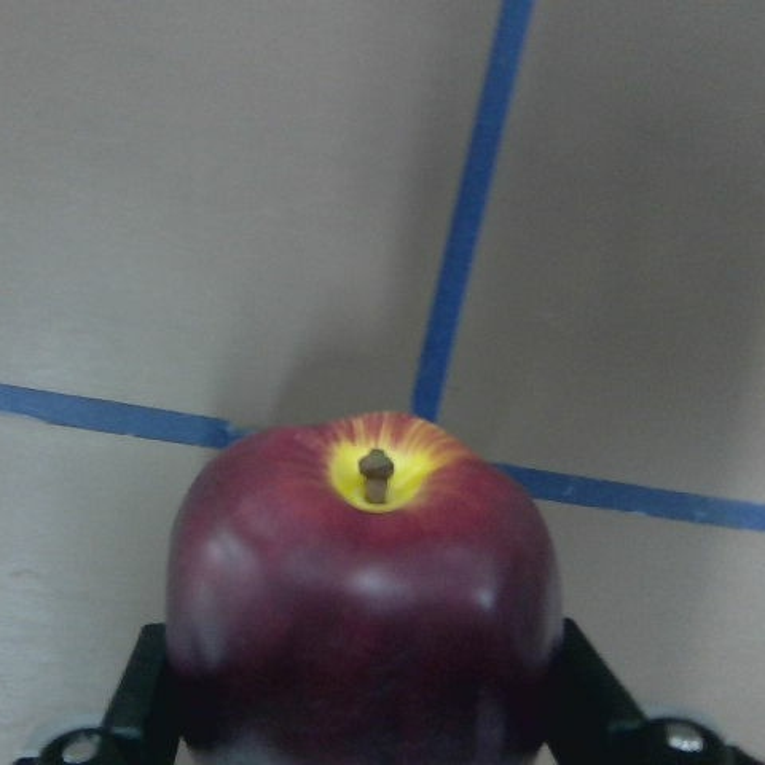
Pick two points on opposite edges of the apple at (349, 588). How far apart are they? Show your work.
Physical size: about 7.7 cm
Endpoints: (168, 588), (558, 588)
Size in pixels = 558 - 168 = 390 px
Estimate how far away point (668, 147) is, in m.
0.239
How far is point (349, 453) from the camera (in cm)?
15.6
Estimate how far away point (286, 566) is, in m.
0.132
